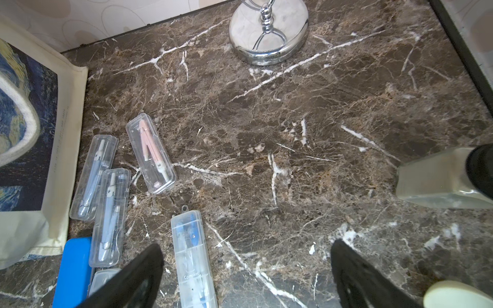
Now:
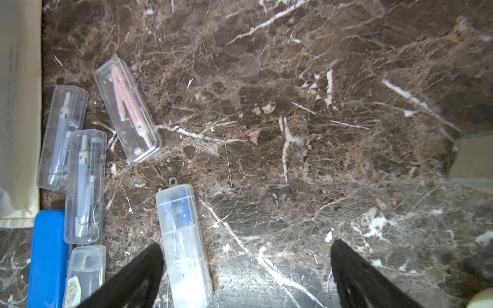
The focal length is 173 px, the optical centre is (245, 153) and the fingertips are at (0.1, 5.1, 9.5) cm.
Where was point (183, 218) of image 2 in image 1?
[193, 238]
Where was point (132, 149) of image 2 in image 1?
[152, 183]
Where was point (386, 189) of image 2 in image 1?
[352, 207]
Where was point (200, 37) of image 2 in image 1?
[208, 98]
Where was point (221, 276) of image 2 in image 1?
[224, 291]
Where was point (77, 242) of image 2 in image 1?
[100, 266]
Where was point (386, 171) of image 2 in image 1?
[350, 193]
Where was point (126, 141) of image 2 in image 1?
[147, 176]
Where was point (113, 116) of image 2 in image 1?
[139, 157]
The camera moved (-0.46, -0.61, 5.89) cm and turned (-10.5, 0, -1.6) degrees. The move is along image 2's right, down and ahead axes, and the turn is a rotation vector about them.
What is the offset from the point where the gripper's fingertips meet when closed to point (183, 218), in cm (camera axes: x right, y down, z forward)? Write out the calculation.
In image 1: (193, 238)
Lens distortion: small, but non-square pixels can throw off triangulation
Depth ≈ 19.4 cm
Right of the camera ≈ -6.9 cm
Down from the camera ≈ 6.9 cm
Offset = (right, down, depth) − fingertips = (-6.9, 6.9, 19.4) − (0.1, 5.1, 9.5) = (-7.0, 1.8, 9.9) cm
Would closing now pinch that exact spot? no
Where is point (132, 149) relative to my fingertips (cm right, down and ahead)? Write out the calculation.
In image 1: (152, 183)
Lens distortion: small
With the camera's turn undone = (152, 183) rotated by (10.5, 0, 1.6) degrees = (153, 148)
Parallax in x = 153 − 132 = 21 px
Pixels from centre = 153 − 245 = -92 px
Depth = (focal length × move right − pixels from centre × move ahead) ÷ parallax = (173 × (-0.46) − (-92) × 5.89) ÷ 21 = (-79.58 − (-541.88)) ÷ 21 = 462.3 ÷ 21 = 22.0 cm
Right of the camera ≈ -14.5 cm
Down from the camera ≈ -0.4 cm
Offset = (right, down, depth) − fingertips = (-14.5, -0.4, 22.0) − (0.1, 5.1, 9.5) = (-14.6, -5.5, 12.5) cm
Would closing now pinch that exact spot? no
